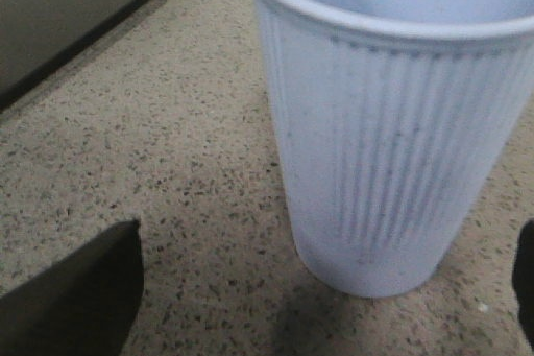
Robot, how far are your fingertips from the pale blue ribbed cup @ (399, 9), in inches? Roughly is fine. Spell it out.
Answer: three inches
